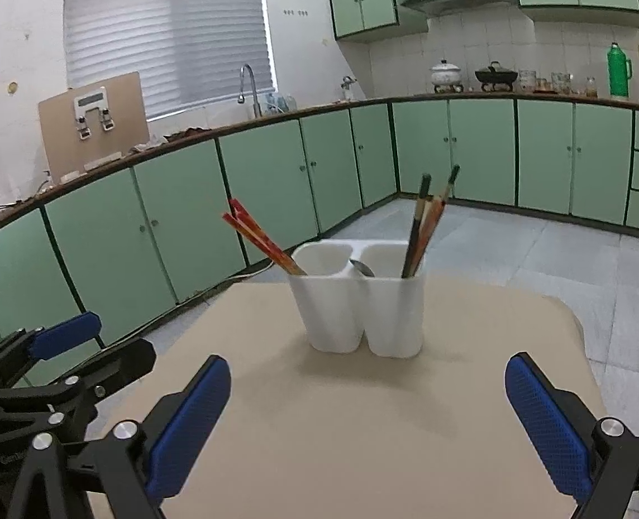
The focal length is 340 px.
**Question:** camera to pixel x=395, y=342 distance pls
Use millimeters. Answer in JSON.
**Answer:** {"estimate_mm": 360}

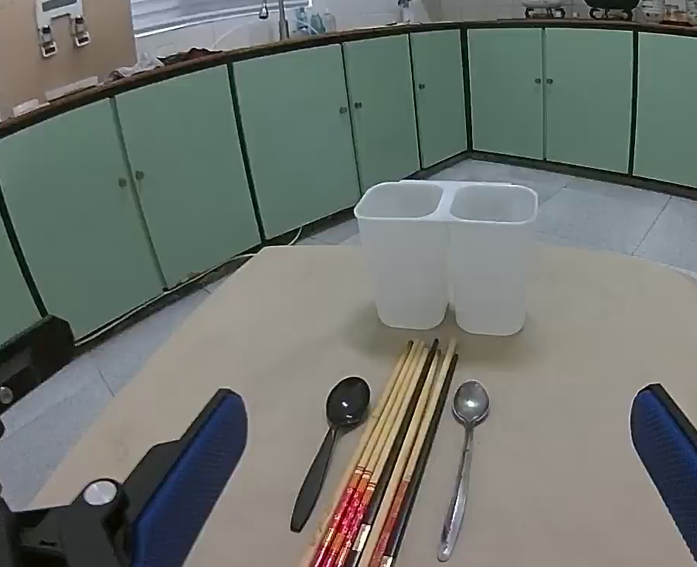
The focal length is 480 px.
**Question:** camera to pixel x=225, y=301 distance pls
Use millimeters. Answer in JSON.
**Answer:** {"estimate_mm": 534}

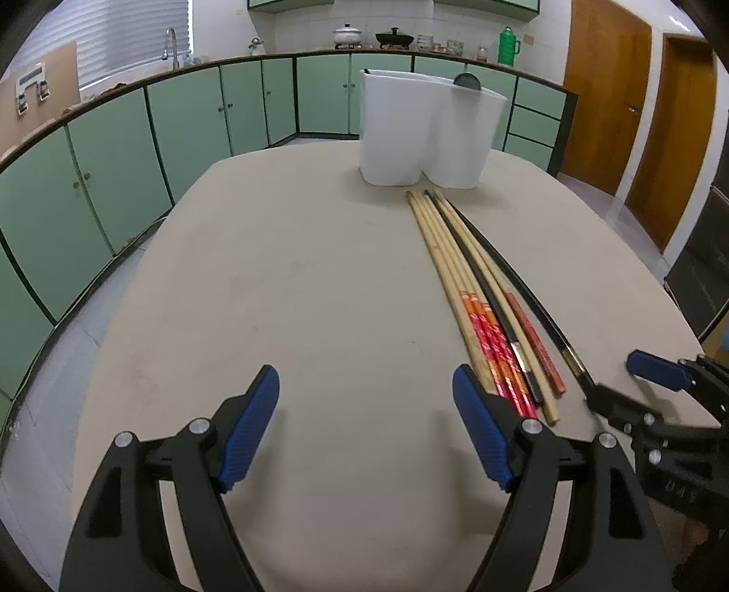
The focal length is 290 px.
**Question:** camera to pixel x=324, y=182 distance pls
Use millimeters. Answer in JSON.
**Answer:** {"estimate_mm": 285}

